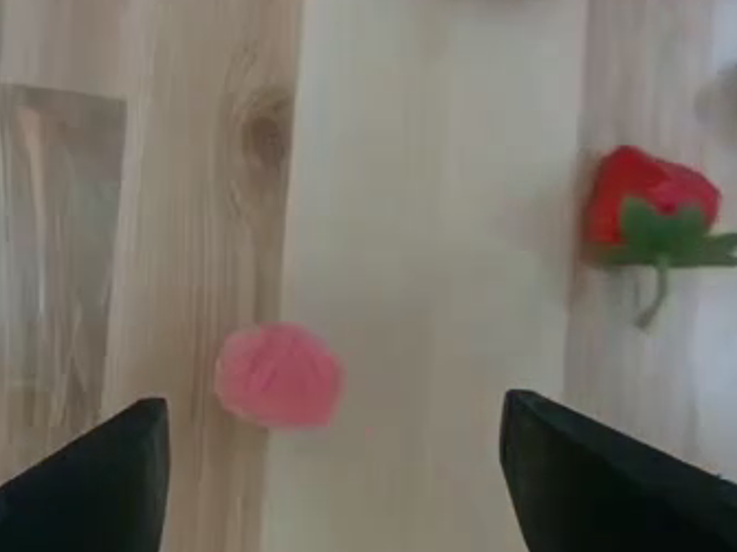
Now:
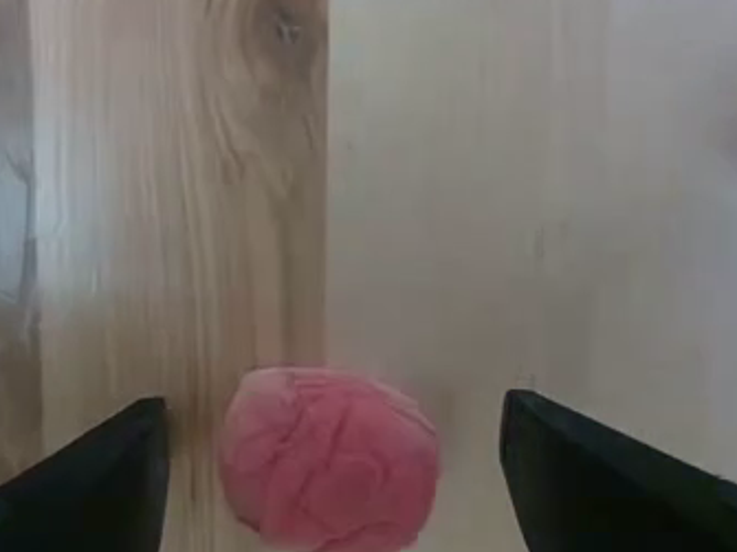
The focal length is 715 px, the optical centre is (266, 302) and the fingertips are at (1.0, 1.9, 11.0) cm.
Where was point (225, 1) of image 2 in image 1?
[236, 120]
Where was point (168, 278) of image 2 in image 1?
[189, 277]
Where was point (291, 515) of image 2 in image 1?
[256, 399]
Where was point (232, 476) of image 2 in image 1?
[223, 381]
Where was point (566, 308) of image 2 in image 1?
[416, 319]
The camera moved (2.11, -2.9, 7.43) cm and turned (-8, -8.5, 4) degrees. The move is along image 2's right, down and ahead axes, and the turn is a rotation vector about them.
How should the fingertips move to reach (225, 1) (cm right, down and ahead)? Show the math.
Same point in image 1: (236, 120)
Lens distortion: small
With the camera's turn undone = (236, 120) rotated by (8, 8.5, -4) degrees = (327, 7)
Shift in x = 327 - 225 = 102 px
Pixels from centre = 327 - 266 = 61 px
Depth = (focal length * move right - pixels from centre * move ahead) / shift = (715 * 2.11 - 61 * 7.43) / 102 = (1508.65 - 453.23) / 102 = 1055.42 / 102 = 10.3 cm
Right of the camera = (x - centre x) * depth / focal length = (225 - 266) * 10.3 / 715 = -0.6 cm
Down from the camera = (y - centre y) * depth / focal length = (1 - 302) * 10.3 / 715 = -4.3 cm
Offset = (right, down, depth) - fingertips = (-0.6, -4.3, 10.3) - (1.0, 1.9, 11.0) = (-1.6, -6.2, -0.7) cm
Would closing now pinch that exact spot? no
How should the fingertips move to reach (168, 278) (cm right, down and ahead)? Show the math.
Same point in image 1: (189, 277)
Lens distortion: small
With the camera's turn undone = (189, 277) rotated by (8, 8.5, -4) degrees = (290, 178)
Shift in x = 290 - 168 = 122 px
Pixels from centre = 290 - 266 = 24 px
Depth = (focal length * move right - pixels from centre * move ahead) / shift = (715 * 2.11 - 24 * 7.43) / 122 = (1508.65 - 178.32) / 122 = 1330.33 / 122 = 10.9 cm
Right of the camera = (x - centre x) * depth / focal length = (168 - 266) * 10.9 / 715 = -1.5 cm
Down from the camera = (y - centre y) * depth / focal length = (278 - 302) * 10.9 / 715 = -0.4 cm
Offset = (right, down, depth) - fingertips = (-1.5, -0.4, 10.9) - (1.0, 1.9, 11.0) = (-2.5, -2.3, -0.1) cm
Would closing now pinch that exact spot? no
